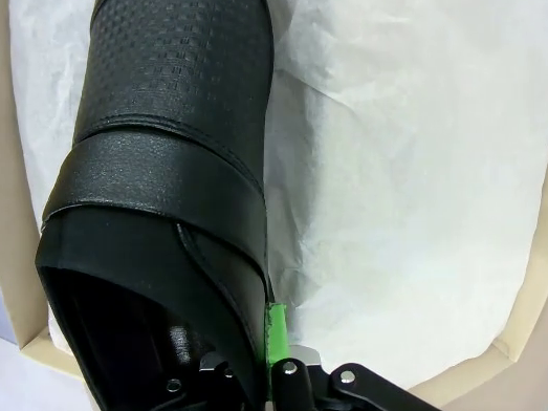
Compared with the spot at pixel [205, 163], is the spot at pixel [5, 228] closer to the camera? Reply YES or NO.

NO

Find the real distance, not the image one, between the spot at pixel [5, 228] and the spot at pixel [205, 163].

19.9 centimeters

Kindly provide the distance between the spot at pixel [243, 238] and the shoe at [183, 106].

3.8 centimeters

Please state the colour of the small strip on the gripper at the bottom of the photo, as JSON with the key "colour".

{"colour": "green"}

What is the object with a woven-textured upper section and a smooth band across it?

It is a shoe.

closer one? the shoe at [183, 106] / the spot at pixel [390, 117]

the shoe at [183, 106]

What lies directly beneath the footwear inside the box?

White tissue paper lies beneath the footwear.

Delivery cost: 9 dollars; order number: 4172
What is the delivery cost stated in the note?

9 dollars

